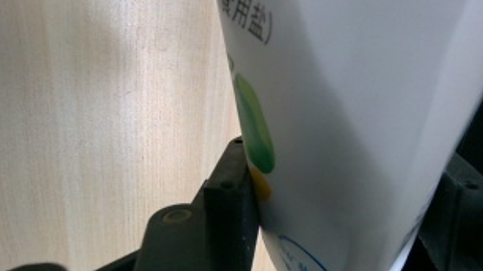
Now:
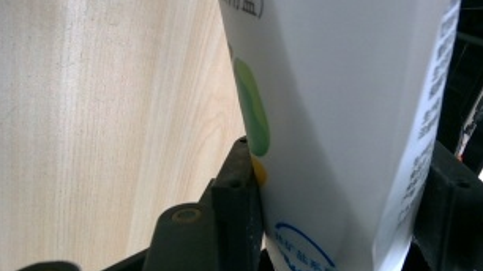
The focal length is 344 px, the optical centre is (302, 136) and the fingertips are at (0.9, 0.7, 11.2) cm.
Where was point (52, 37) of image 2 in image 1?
[108, 68]
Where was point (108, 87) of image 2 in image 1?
[163, 112]
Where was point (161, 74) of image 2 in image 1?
[212, 94]
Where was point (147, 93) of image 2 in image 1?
[200, 114]
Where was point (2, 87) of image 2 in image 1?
[69, 122]
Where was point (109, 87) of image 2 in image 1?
[164, 112]
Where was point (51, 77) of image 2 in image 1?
[110, 108]
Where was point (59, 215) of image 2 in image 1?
[129, 241]
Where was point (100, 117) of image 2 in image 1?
[158, 142]
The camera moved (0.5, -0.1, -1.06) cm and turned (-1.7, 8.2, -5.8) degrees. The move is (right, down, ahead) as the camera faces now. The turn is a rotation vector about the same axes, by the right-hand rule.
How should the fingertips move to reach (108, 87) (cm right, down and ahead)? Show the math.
Same point in image 1: (163, 112)
Lens distortion: small
Corrected for the turn = (163, 112) rotated by (1.7, -8.2, 5.8) degrees = (105, 82)
Parallax in y = 82 - 87 = -5 px, too small to triangulate
Depth ≈ 19.2 cm
Right of the camera = (x - centre x) × depth / focal length = (108 - 302) × 19.2 / 344 = -10.8 cm
Down from the camera = (y - centre y) × depth / focal length = (87 - 136) × 19.2 / 344 = -2.7 cm
From the fingertips = (right, down, depth) - fingertips = (-10.8, -2.7, 19.2) - (0.9, 0.7, 11.2) = (-11.7, -3.4, 8.0) cm
Is that point where the fingertips would close? no
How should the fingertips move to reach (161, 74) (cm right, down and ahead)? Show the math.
Same point in image 1: (212, 94)
Lens distortion: small
Corrected for the turn = (212, 94) rotated by (1.7, -8.2, 5.8) degrees = (162, 69)
Parallax in y = 69 - 74 = -5 px, too small to triangulate
Depth ≈ 21.8 cm
Right of the camera = (x - centre x) × depth / focal length = (161 - 302) × 21.8 / 344 = -8.9 cm
Down from the camera = (y - centre y) × depth / focal length = (74 - 136) × 21.8 / 344 = -3.9 cm
From the fingertips = (right, down, depth) - fingertips = (-8.9, -3.9, 21.8) - (0.9, 0.7, 11.2) = (-9.8, -4.6, 10.6) cm
Is that point where the fingertips would close? no
